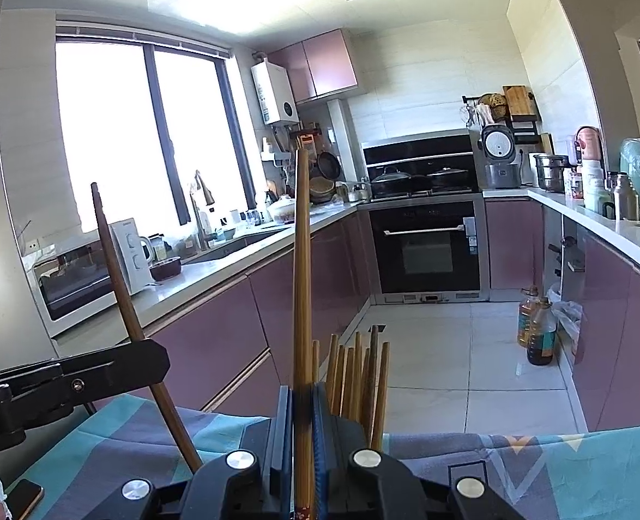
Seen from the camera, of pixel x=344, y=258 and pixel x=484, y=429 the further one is pixel x=344, y=258.
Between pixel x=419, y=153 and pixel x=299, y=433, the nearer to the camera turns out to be pixel x=299, y=433.
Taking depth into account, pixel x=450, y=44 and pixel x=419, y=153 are one hundred three centimetres apart.
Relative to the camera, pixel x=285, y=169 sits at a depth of two hundred forty-eight centimetres.
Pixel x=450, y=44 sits two hundred sixteen centimetres from the camera.
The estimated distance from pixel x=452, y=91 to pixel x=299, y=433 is two hundred eighty-three centimetres.
